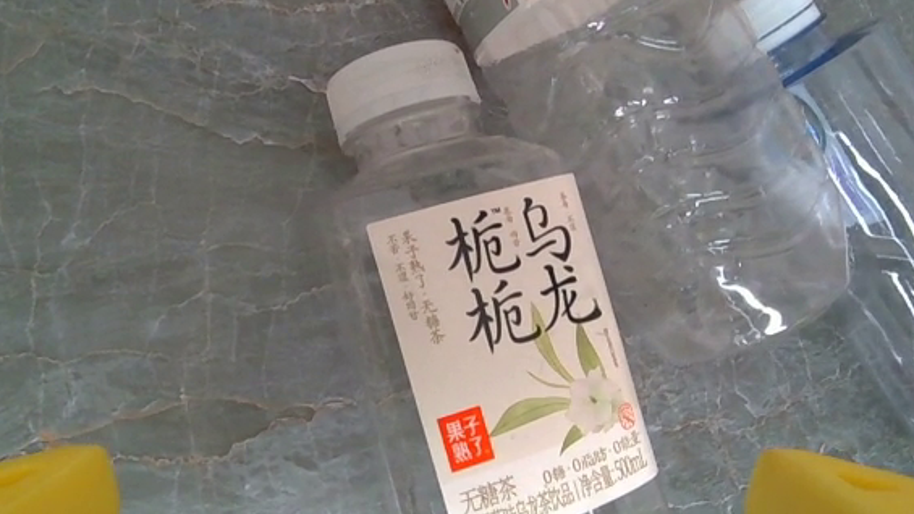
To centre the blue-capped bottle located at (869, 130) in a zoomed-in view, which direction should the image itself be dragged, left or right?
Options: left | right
left
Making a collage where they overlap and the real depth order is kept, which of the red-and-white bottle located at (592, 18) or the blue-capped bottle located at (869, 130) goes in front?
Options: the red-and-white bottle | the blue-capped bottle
the red-and-white bottle
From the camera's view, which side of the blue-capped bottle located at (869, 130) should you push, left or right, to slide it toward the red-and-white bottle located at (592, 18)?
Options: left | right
right
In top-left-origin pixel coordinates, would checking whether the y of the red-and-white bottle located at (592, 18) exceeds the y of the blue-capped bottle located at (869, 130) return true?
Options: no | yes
no
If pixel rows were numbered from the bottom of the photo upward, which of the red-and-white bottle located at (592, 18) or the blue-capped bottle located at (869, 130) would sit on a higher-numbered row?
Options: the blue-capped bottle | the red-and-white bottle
the red-and-white bottle
